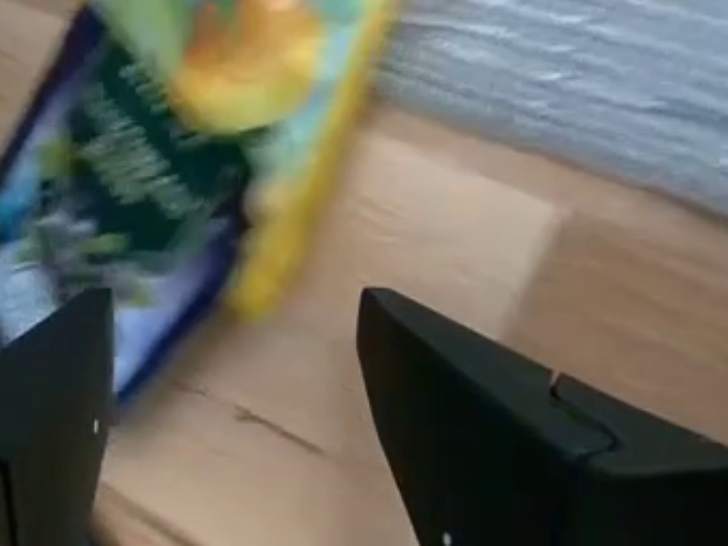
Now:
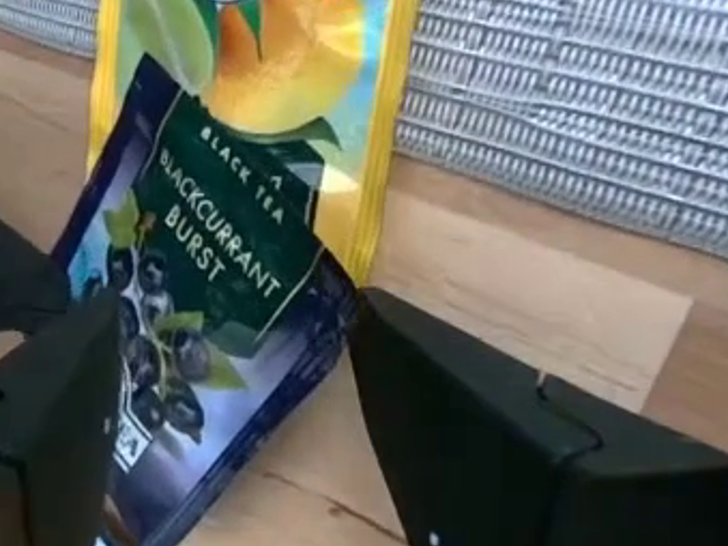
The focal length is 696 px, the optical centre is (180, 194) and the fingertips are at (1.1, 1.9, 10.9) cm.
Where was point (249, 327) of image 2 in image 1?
[170, 250]
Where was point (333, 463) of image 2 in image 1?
[244, 372]
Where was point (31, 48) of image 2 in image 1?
out of view
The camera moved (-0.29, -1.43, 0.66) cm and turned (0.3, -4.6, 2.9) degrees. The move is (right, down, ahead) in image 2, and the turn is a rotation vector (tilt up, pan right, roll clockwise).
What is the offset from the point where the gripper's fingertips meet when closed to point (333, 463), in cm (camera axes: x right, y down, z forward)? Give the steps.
Same point in image 1: (244, 372)
Lens distortion: small
Without the rotation = (244, 372) rotated by (-0.3, 4.6, -2.9) degrees = (310, 373)
Parallax in y = 373 - 463 = -90 px
Pixels from centre = 373 - 194 = 179 px
Depth = (focal length · move down - pixels from centre · move ahead) / parallax = (696 · (-1.43) - 179 · 0.66) / (-90) = (-995.28 - 118.14) / (-90) = -1113.42 / (-90) = 12.4 cm
Right of the camera = (x - centre x) · depth / focal length = (333 - 180) · 12.4 / 696 = 2.7 cm
Down from the camera = (y - centre y) · depth / focal length = (463 - 194) · 12.4 / 696 = 4.8 cm
From the fingertips = (right, down, depth) - fingertips = (2.7, 4.8, 12.4) - (1.1, 1.9, 10.9) = (1.6, 2.9, 1.5) cm
Between the fingers? no
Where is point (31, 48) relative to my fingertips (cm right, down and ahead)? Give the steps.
Same point in image 1: out of view, so can't triangulate
Depth by eye ≈ 15.5 cm
Right of the camera = (x - centre x) · depth / focal length = (31 - 180) · 15.5 / 696 = -3.3 cm
Down from the camera = (y - centre y) · depth / focal length = (48 - 194) · 15.5 / 696 = -3.3 cm
From the fingertips = (right, down, depth) - fingertips = (-3.3, -3.3, 15.5) - (1.1, 1.9, 10.9) = (-4.4, -5.2, 4.6) cm
Between the fingers? no
